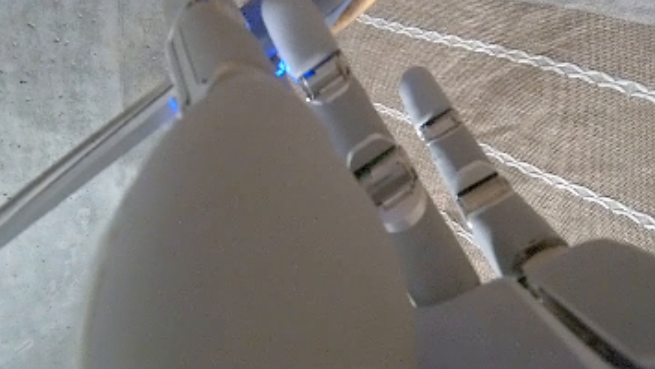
Question: Checking: how far is the surface at (74, 109) from my camera right now? Reply in plain English.
Answer: Measured from the camera, the surface at (74, 109) is 34.7 inches away.

Question: Checking: how far is the surface at (58, 290) from my camera right now? Reply in plain English.
Answer: Measured from the camera, the surface at (58, 290) is 39.8 inches away.

Question: Checking: how far is the surface at (6, 30) from my camera right now? Reply in plain English.
Answer: Measured from the camera, the surface at (6, 30) is 30.0 inches away.

Question: Checking: how far is the surface at (74, 23) from my camera right now? Reply in plain English.
Answer: Measured from the camera, the surface at (74, 23) is 32.2 inches away.

Question: Checking: how far is the surface at (595, 113) from my camera right now? Reply in plain English.
Answer: Measured from the camera, the surface at (595, 113) is 17.1 inches away.

